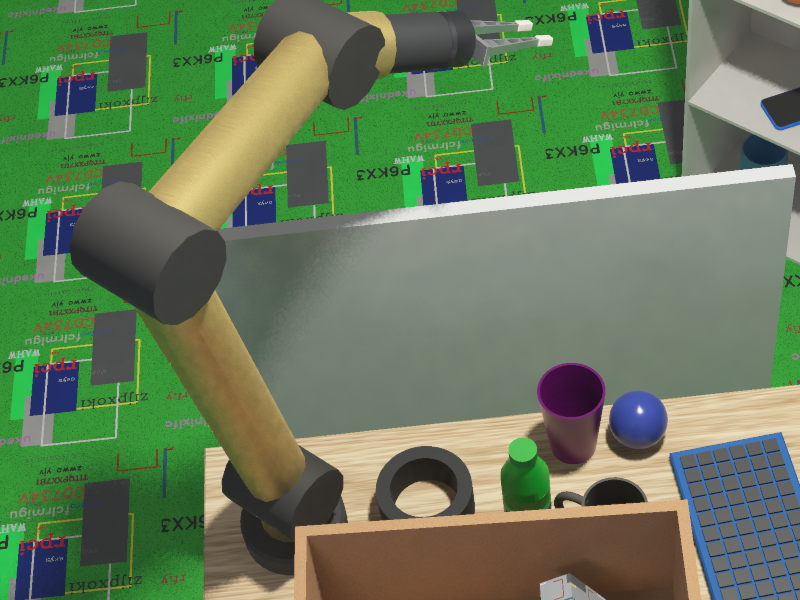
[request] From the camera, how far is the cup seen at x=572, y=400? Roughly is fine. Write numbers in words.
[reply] one hundred ninety-eight centimetres
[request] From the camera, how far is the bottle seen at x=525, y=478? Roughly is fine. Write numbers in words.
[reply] one hundred eighty-three centimetres
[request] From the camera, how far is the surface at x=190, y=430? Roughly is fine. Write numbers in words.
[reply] two hundred ninety-seven centimetres
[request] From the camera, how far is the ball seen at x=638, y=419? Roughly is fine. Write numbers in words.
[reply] one hundred ninety-four centimetres
